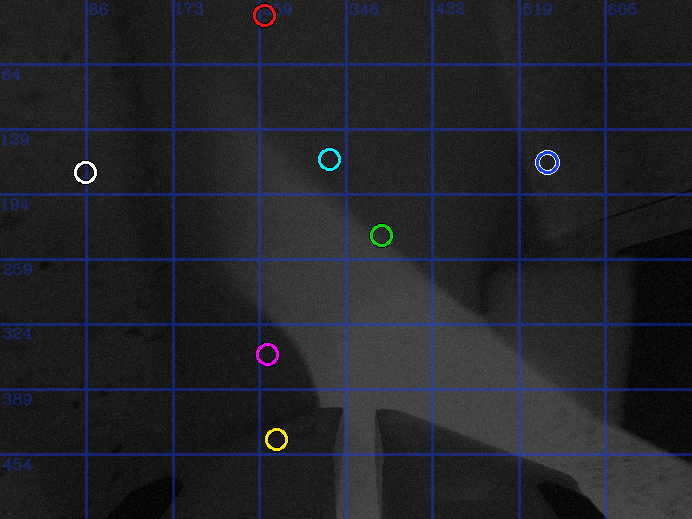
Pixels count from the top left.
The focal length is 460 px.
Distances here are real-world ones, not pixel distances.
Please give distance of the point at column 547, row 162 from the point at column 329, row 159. 6.6 cm
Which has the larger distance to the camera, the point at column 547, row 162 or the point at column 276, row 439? the point at column 547, row 162
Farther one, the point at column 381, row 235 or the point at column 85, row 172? the point at column 381, row 235
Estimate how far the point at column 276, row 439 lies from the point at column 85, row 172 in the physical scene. 5.7 cm
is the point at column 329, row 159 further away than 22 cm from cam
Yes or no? no
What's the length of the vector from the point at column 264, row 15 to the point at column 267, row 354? 6.9 cm
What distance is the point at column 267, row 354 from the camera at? 9.5 cm
